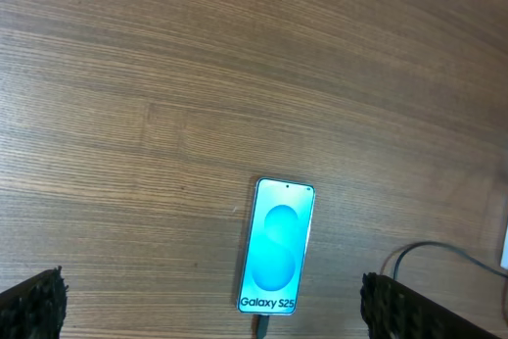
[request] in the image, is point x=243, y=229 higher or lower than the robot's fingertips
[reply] higher
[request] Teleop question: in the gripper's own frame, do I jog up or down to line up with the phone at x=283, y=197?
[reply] down
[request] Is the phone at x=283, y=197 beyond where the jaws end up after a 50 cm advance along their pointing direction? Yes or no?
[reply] no
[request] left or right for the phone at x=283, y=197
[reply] right
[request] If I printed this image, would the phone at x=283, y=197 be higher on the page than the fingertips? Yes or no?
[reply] yes
